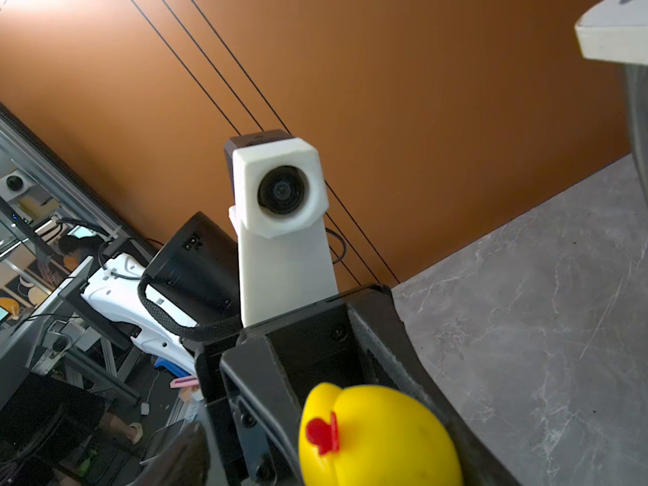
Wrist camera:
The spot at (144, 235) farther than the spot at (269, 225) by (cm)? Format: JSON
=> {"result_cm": 56.6}
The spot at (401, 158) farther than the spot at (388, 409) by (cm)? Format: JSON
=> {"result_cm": 53.2}
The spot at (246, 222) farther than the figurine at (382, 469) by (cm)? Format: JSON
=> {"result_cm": 7.1}
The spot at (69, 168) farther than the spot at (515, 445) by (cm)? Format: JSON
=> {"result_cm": 27.2}
